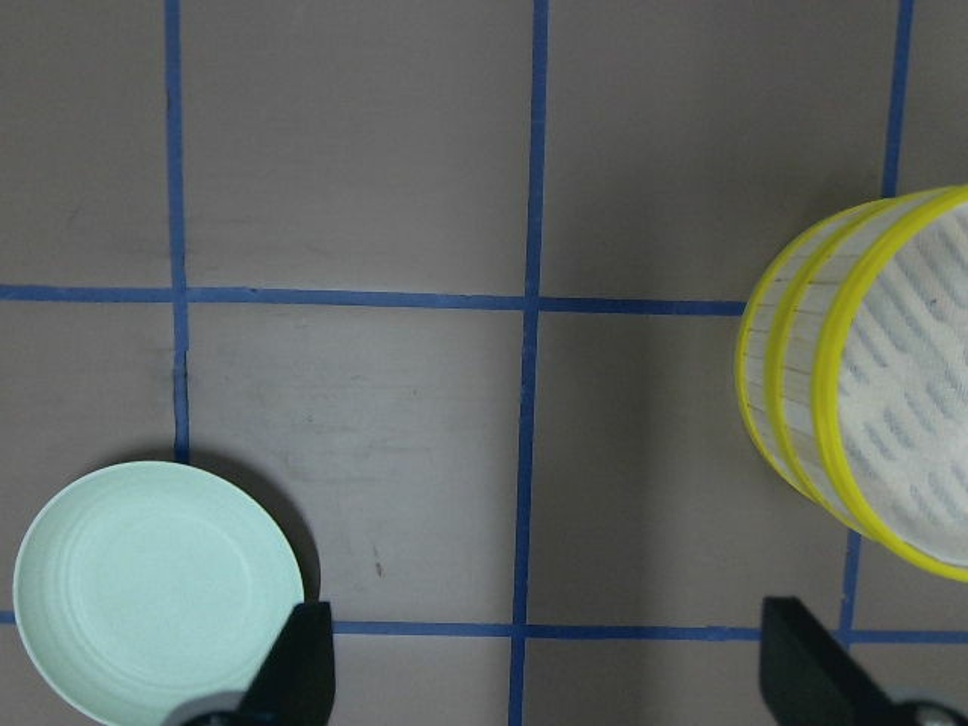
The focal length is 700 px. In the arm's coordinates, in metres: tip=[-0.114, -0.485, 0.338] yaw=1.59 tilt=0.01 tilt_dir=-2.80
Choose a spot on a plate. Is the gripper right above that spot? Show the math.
Plate: pixel (159, 583)
Where the gripper would land: (507, 399)
Gap right in the image ~ -0.251 m
Gap up in the image ~ -0.131 m
Image right, in the arm's axes = (cos(yaw), sin(yaw)) = (cos(1.59), sin(1.59)) = (-0.019, 1.000)
Image up, in the arm's axes = (-sin(yaw), cos(yaw)) = (-1.000, -0.019)
Move = gap right * image right + gap up * image up = -0.251 * (-0.019, 1.000) + (-0.131) * (-1.000, -0.019) = (0.136, -0.249) m
Goal = tip + move = (-0.114, -0.485) + (0.136, -0.249) = (0.022, -0.734) m
Distance to move = sqrt(0.136**2 + (-0.249)**2) = 0.284 m
Lined up (within 0.02 m)? 0.284 >= 0.02, so no
